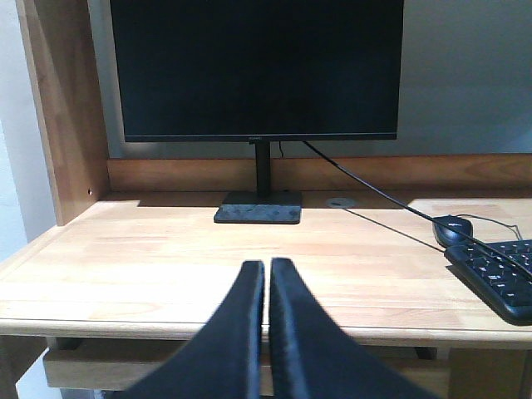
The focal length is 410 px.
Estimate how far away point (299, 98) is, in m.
0.795
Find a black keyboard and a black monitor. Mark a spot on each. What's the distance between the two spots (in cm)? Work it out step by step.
Black keyboard: pixel (499, 278), depth ≈ 53.6 cm
Black monitor: pixel (258, 66), depth ≈ 78.4 cm
Offset in the image plane ≈ 46.9 cm
Depth offset = 78.4 - 53.6 = 24.8 cm
Total distance = √(offset in the image plane² + depth offset²) = √(46.9² + 24.8²) = 53.1 cm
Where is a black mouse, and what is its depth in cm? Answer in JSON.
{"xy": [452, 229], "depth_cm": 67.2}
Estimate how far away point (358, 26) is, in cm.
75.4
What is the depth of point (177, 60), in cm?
78.5
